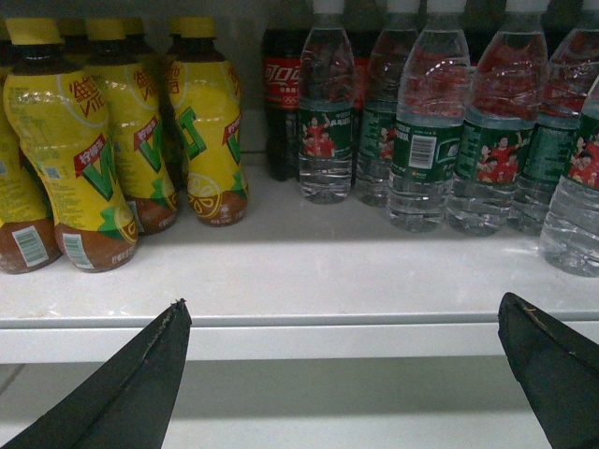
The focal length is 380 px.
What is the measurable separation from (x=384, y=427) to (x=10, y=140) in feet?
1.624

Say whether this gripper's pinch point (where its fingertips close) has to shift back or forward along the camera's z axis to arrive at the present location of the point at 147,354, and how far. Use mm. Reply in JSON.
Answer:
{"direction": "back", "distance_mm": 23}

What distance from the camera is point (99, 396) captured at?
0.067 metres

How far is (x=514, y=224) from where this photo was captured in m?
0.408

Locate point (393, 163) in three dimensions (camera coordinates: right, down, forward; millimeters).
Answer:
(87, -72, 391)

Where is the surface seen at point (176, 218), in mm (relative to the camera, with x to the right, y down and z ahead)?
(-147, -16, 419)

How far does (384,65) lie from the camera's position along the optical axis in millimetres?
386

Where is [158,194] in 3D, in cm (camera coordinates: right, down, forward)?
(-15.3, -3.9, 38.4)

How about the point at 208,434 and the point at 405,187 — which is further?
the point at 208,434

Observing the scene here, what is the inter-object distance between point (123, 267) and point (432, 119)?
315mm

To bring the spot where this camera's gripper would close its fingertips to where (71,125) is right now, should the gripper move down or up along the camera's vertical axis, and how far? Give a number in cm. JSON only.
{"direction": "up", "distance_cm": 10.1}

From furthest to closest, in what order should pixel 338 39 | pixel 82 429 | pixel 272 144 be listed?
pixel 272 144 → pixel 338 39 → pixel 82 429

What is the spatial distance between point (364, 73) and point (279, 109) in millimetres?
112

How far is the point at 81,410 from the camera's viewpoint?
0.210ft

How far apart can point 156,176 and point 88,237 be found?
91 millimetres

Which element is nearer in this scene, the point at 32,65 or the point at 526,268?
the point at 32,65

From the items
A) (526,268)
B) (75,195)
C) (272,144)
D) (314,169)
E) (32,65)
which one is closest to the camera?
(32,65)

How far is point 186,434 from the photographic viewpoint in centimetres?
46.9

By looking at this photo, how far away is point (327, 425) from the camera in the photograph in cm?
48.1

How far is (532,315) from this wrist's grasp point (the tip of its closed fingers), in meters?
0.045

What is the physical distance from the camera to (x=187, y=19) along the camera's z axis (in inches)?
12.74

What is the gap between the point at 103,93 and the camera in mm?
318

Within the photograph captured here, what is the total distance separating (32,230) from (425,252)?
1.182 ft

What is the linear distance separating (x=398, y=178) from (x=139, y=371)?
347 mm

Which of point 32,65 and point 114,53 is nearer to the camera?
point 32,65

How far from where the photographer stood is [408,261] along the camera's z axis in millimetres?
362

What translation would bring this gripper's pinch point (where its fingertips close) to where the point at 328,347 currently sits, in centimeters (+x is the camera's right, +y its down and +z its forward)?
(0.6, 6.7, 19.6)
